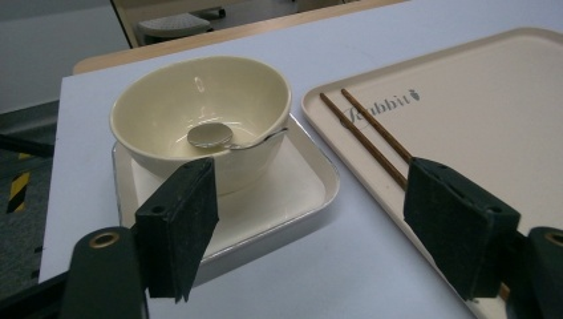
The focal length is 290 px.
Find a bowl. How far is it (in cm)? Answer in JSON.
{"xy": [229, 89], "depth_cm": 24.7}
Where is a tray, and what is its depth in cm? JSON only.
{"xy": [466, 101], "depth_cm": 29.5}
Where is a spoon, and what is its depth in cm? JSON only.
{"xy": [210, 136], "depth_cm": 23.8}
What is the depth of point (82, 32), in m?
1.14
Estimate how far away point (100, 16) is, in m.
1.13
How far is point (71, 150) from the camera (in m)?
0.26
